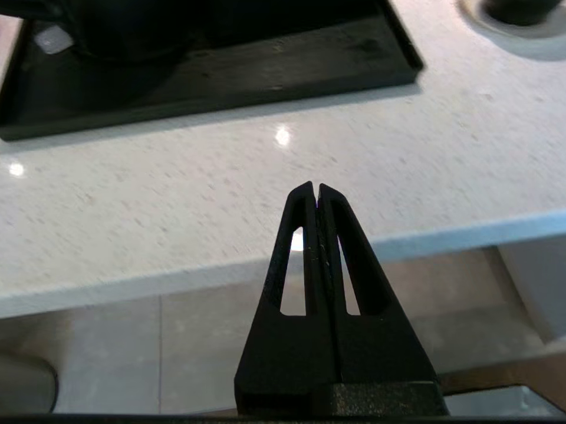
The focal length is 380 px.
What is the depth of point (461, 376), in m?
0.928
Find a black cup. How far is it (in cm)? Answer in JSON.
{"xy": [121, 30], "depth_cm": 32.7}
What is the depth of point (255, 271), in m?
0.269
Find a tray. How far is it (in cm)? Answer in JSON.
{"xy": [346, 52], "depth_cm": 34.6}
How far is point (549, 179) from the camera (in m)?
0.278
